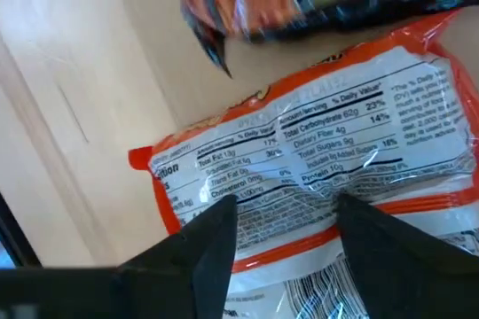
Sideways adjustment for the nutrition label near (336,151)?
That's 14 mm to the right.

